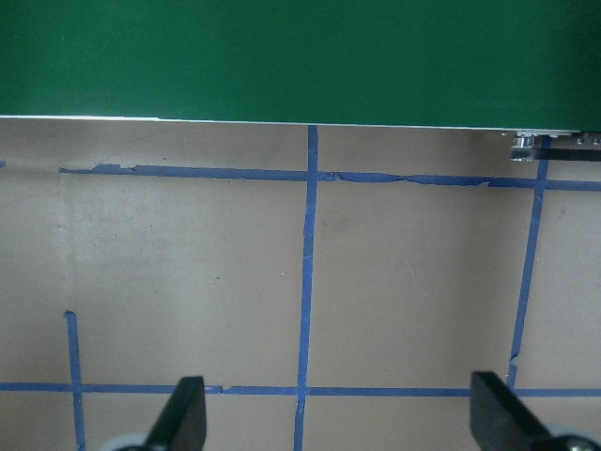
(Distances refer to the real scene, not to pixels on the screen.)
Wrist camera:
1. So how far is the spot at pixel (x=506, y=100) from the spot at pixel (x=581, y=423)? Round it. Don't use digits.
forty-one centimetres
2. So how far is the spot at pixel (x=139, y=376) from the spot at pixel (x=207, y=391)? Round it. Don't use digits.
eight centimetres
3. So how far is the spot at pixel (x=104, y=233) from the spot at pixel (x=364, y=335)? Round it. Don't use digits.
thirty centimetres
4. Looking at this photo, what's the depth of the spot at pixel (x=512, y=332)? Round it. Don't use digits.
forty-nine centimetres
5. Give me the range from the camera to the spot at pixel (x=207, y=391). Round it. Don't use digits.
forty-nine centimetres
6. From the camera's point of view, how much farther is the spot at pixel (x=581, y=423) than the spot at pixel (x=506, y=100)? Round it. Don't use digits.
fifteen centimetres
